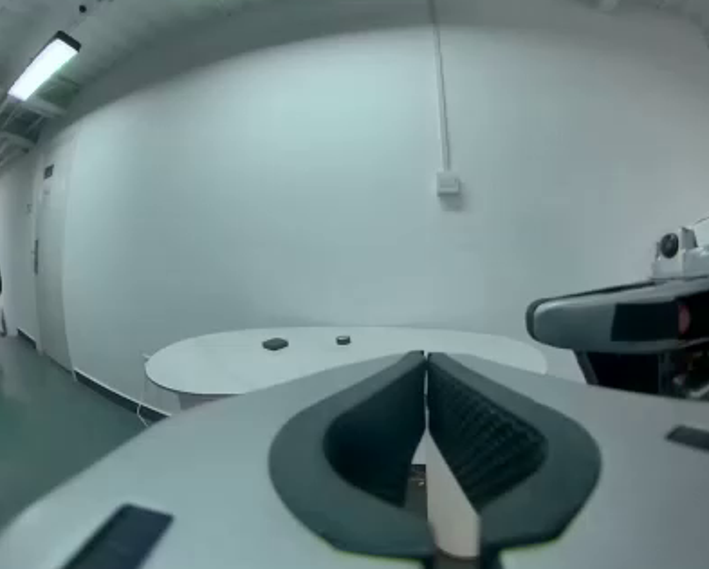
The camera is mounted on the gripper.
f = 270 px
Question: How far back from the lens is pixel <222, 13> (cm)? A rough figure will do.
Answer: 122 centimetres

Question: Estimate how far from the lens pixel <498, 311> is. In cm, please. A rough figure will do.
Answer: 103 centimetres

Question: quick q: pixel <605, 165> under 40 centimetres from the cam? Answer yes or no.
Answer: No

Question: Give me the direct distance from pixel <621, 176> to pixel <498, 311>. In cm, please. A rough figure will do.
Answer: 87 centimetres

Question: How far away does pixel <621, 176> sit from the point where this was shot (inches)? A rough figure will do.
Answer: 31 inches

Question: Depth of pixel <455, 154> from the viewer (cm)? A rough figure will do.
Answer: 99 centimetres

